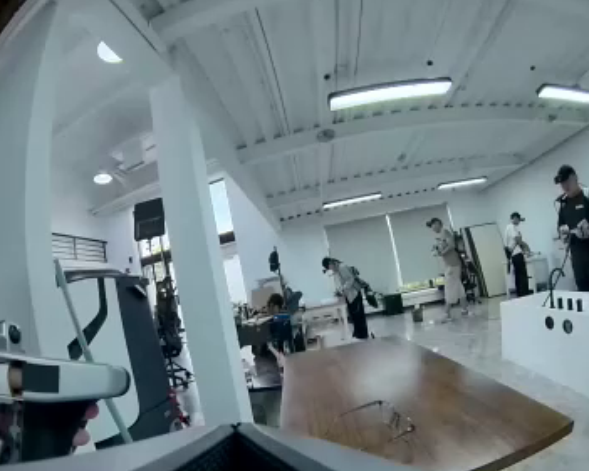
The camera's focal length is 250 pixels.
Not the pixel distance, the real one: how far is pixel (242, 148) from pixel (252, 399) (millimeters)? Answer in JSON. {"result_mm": 2805}
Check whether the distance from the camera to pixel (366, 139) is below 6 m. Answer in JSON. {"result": true}
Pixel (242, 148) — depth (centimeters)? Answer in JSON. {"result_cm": 316}
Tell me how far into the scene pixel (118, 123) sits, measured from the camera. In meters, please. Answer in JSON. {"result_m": 4.05}
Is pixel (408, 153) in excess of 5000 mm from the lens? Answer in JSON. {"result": false}
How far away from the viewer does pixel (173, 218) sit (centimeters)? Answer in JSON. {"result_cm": 138}
